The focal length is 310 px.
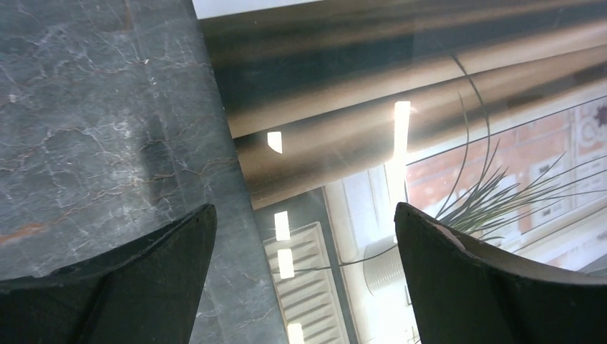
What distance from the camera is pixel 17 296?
4.8 centimetres

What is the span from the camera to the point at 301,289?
0.684 ft

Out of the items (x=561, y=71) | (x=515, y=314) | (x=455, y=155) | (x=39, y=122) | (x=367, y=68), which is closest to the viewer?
(x=515, y=314)

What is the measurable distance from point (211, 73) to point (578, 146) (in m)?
0.32

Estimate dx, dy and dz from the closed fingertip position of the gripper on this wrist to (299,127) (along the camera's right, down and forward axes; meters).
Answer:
(-0.003, -0.046, 0.039)

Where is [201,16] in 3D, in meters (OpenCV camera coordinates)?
(-0.056, -0.082, 0.161)

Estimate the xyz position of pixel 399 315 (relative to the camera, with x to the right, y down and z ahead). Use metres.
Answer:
(0.071, 0.112, 0.242)

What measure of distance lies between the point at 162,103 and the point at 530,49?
0.27m

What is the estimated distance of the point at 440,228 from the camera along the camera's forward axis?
107mm

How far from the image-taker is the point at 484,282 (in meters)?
0.07

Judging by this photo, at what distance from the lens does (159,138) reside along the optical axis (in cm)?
16.7

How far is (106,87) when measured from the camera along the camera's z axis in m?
0.15

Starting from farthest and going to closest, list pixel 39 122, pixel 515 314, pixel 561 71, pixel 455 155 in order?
pixel 561 71
pixel 455 155
pixel 39 122
pixel 515 314

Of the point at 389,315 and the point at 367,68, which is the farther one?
the point at 389,315

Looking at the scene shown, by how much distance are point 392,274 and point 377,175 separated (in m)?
0.08

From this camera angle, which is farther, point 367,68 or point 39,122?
point 367,68

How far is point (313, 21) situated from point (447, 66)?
0.337 feet

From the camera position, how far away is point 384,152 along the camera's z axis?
212 mm

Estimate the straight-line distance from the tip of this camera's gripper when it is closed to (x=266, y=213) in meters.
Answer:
0.05

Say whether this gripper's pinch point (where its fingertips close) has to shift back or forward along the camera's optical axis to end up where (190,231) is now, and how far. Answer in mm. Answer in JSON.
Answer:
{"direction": "back", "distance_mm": 34}

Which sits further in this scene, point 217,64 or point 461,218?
point 461,218

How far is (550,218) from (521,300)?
0.29m

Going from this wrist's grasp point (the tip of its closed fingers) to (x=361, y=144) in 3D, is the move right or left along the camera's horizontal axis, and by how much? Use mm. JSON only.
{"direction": "right", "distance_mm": 37}

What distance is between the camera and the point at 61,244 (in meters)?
0.16

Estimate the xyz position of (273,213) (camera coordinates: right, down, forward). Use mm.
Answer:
(-22, 25, 193)

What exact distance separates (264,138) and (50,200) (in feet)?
0.37

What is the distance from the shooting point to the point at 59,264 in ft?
0.53
